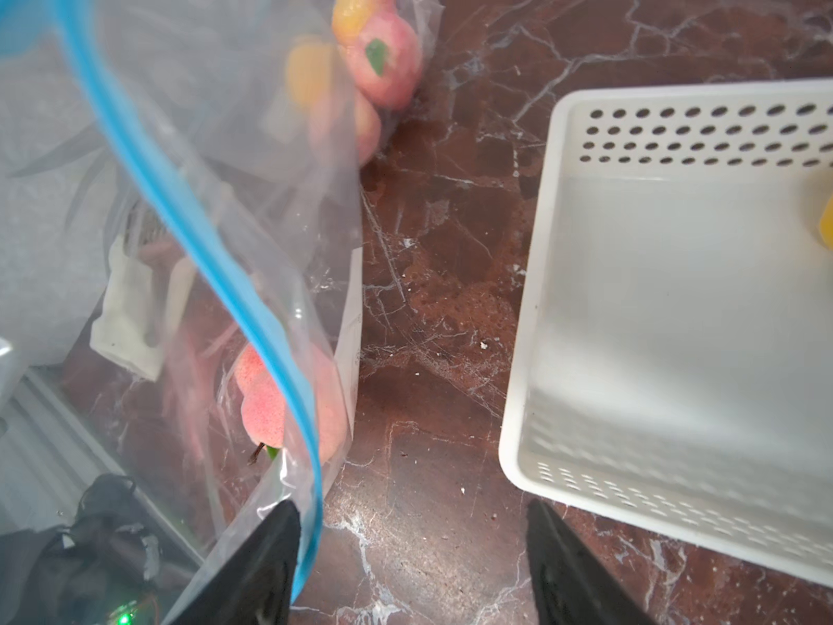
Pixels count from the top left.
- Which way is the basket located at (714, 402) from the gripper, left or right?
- right
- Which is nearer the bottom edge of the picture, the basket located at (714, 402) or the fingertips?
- the fingertips
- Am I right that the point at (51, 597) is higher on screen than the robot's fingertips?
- no
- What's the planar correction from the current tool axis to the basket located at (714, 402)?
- 0.220 m to the right and 0.078 m down
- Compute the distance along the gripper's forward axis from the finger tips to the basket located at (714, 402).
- about 0.140 m
